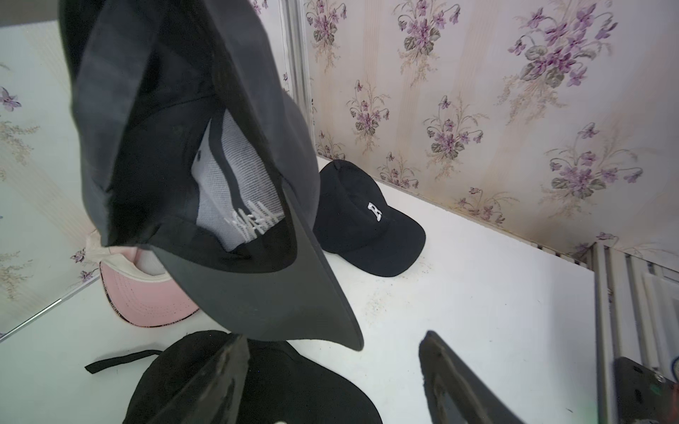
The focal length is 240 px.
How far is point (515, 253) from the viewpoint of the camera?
45.1 cm

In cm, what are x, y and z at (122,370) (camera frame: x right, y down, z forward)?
(-29.3, 20.9, 32.8)

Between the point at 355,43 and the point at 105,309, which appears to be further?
the point at 355,43

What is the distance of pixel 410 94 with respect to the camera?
21.03 inches

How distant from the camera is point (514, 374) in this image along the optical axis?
31.5 cm

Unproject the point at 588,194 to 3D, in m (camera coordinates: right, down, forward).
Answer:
(0.465, -0.025, 0.436)

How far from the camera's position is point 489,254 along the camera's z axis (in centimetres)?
45.0

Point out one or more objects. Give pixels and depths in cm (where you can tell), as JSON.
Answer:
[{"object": "white letter", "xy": [376, 213], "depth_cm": 44.6}, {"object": "black cap", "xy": [279, 385]}]

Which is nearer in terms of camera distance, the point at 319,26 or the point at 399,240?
the point at 399,240

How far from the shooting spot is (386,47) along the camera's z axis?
51.4cm

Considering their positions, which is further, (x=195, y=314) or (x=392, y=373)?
(x=195, y=314)

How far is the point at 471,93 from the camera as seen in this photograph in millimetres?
465

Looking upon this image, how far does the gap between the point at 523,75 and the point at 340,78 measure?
0.386 meters

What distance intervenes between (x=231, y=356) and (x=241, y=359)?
0.011 m

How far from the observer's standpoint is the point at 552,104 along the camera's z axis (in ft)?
1.326

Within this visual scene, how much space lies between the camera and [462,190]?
576 mm

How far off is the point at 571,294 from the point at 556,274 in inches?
1.43
